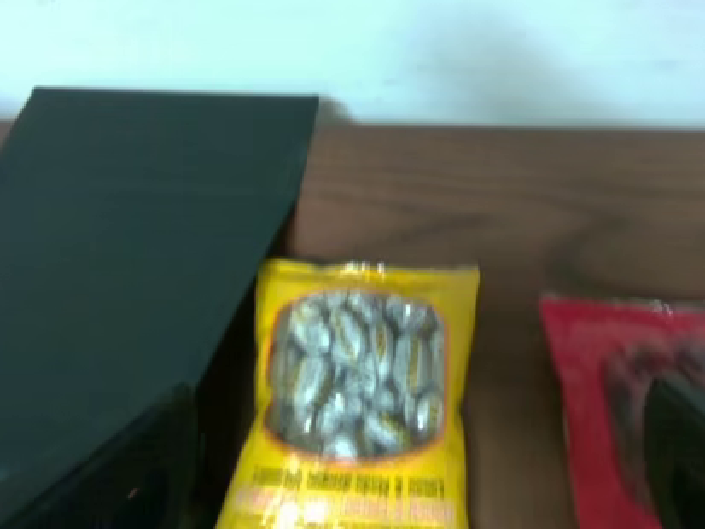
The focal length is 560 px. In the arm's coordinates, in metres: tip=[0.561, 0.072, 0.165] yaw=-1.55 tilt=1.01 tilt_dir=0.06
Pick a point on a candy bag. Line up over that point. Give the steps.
Candy bag: pixel (618, 342)
Where the gripper would land: (433, 511)
Gap right in the picture ≈ 0.082 m
Gap up in the picture ≈ 0.067 m
Picture right, in the arm's axes = (cos(yaw), sin(yaw)) = (cos(-1.55), sin(-1.55)) = (0.021, -1.000)
Picture up, in the arm's axes = (-sin(yaw), cos(yaw)) = (1.000, 0.021)
Move = gap right · picture right + gap up · picture up = 0.082 · (0.021, -1.000) + 0.067 · (1.000, 0.021) = (0.069, -0.081) m
Target = tip + move = (0.561, 0.072) + (0.069, -0.081) = (0.630, -0.009) m
Distance to move = √(0.069² + (-0.081)²) = 0.106 m
Lined up before the move (within 0.02 m)? 0.106 ≥ 0.02, so no
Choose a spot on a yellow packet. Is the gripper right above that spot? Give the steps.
Yellow packet: pixel (354, 451)
Where the gripper would land: (433, 511)
Gap right in the picture ≈ -0.033 m
Gap up in the picture ≈ 0.022 m
Picture right, in the arm's axes = (cos(yaw), sin(yaw)) = (cos(-1.55), sin(-1.55)) = (0.021, -1.000)
Picture up, in the arm's axes = (-sin(yaw), cos(yaw)) = (1.000, 0.021)
Move = gap right · picture right + gap up · picture up = -0.033 · (0.021, -1.000) + 0.022 · (1.000, 0.021) = (0.021, 0.033) m
Target = tip + move = (0.561, 0.072) + (0.021, 0.033) = (0.582, 0.105) m
Distance to move = √(0.021² + 0.033²) = 0.039 m
Lined up (within 0.02 m)? 0.039 ≥ 0.02, so no
